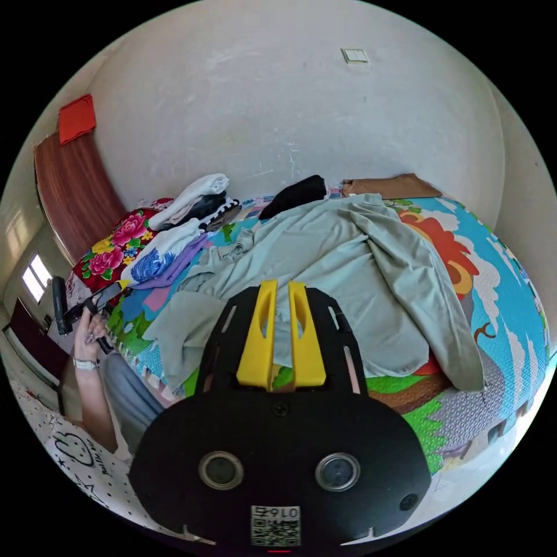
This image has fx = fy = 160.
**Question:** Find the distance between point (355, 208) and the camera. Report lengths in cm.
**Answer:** The depth is 59 centimeters.

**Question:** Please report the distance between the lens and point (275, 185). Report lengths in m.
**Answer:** I'd say 1.07 meters.

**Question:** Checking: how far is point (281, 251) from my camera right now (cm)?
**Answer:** Approximately 54 centimeters.

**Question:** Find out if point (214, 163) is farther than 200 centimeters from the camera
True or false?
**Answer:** false

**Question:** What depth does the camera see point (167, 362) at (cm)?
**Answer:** Point (167, 362) sits about 32 centimeters away.

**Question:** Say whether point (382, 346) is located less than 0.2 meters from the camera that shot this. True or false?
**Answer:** false

